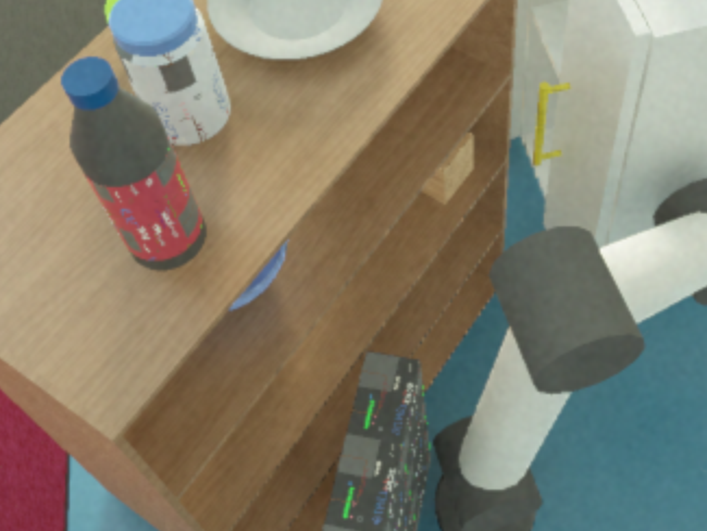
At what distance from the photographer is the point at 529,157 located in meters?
1.425

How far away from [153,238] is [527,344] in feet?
0.947

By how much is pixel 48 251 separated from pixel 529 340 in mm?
364

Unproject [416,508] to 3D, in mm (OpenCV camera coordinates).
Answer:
(74, 280, 1138)

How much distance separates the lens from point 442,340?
129.2 cm

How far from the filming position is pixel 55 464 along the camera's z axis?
78.69 inches

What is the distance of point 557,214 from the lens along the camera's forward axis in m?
1.269

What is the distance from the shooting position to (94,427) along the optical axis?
0.649 metres

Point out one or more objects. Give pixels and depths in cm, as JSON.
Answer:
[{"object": "bottle", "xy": [131, 168], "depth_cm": 59.9}, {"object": "box", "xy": [379, 488], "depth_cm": 90.3}, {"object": "jar", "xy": [170, 59], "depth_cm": 67.2}]

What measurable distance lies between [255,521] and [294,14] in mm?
543

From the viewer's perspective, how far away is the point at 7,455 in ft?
5.807

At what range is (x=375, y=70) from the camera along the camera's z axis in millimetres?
777

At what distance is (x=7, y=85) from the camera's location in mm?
2608

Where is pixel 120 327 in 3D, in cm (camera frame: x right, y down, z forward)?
(-16.1, 4.2, 68.4)
